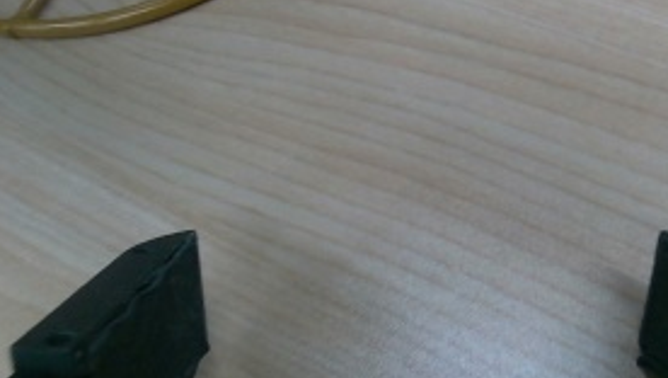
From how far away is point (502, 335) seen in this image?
9.8cm

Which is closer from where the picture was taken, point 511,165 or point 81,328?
point 81,328

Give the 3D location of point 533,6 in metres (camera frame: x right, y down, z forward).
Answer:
(0.054, -0.049, 0.139)

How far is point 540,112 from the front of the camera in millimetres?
122

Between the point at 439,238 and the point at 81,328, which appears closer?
the point at 81,328

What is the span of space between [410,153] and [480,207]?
0.021m

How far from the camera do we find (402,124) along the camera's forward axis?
127mm

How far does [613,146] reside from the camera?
0.376 ft

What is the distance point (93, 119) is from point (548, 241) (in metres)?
0.117

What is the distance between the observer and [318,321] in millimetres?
106

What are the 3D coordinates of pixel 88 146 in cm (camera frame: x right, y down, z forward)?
(-6.2, -1.1, 14.0)

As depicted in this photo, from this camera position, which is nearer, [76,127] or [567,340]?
[567,340]

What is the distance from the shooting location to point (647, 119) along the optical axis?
0.382 ft

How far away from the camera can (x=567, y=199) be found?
0.110 meters

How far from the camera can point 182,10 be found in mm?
160

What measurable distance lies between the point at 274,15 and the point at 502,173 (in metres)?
0.080

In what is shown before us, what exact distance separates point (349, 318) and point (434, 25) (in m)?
0.082

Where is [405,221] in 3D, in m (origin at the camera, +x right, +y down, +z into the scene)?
(0.016, 0.007, 0.114)

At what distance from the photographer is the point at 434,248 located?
0.360 ft

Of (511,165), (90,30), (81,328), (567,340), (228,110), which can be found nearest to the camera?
(81,328)

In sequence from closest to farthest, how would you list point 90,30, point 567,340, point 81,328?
point 81,328 → point 567,340 → point 90,30

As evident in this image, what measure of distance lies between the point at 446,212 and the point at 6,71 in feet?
0.433
